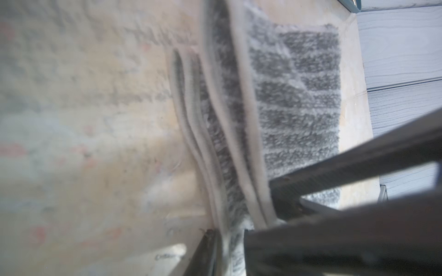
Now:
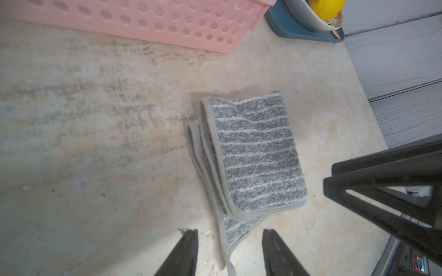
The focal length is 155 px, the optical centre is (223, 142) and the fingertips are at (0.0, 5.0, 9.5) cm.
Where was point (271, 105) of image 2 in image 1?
[326, 48]
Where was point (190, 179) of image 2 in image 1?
[174, 162]
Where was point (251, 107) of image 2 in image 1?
[293, 44]
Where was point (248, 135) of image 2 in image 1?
[295, 92]
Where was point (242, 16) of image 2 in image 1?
out of view
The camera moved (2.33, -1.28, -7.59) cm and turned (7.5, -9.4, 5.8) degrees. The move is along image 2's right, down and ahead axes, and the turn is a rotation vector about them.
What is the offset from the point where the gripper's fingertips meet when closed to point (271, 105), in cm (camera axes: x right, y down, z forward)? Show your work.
Match in image 1: (326, 48)
Lens distortion: small
Corrected for the turn = (326, 48) rotated by (-7.5, 9.4, -5.8) degrees = (347, 53)
Shift in x = 347 - 271 = 76 px
Pixels from centre = 347 - 223 = 124 px
Depth = (focal length × move right - pixels from centre × move ahead) / shift = (155 × 2.33 - 124 × (-7.59)) / 76 = (361.15 - (-941.16)) / 76 = 1302.31 / 76 = 17.1 cm
Right of the camera ≈ 5.3 cm
Down from the camera ≈ -3.8 cm
From the fingertips = (right, down, depth) - fingertips = (5.3, -3.8, 17.1) - (0.0, 5.0, 9.5) = (5.3, -8.8, 7.6) cm
Between the fingers? no
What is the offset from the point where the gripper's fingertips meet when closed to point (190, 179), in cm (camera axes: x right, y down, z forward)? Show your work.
Match in image 1: (174, 162)
Lens distortion: small
Corrected for the turn = (174, 162) rotated by (-7.5, 9.4, -5.8) degrees = (203, 186)
Shift in x = 203 - 190 = 13 px
Pixels from centre = 203 - 223 = -20 px
Depth = (focal length × move right - pixels from centre × move ahead) / shift = (155 × 2.33 - (-20) × (-7.59)) / 13 = (361.15 - 151.8) / 13 = 209.35 / 13 = 16.1 cm
Right of the camera ≈ -3.5 cm
Down from the camera ≈ 3.6 cm
From the fingertips = (right, down, depth) - fingertips = (-3.5, 3.6, 16.1) - (0.0, 5.0, 9.5) = (-3.5, -1.4, 6.6) cm
Between the fingers? no
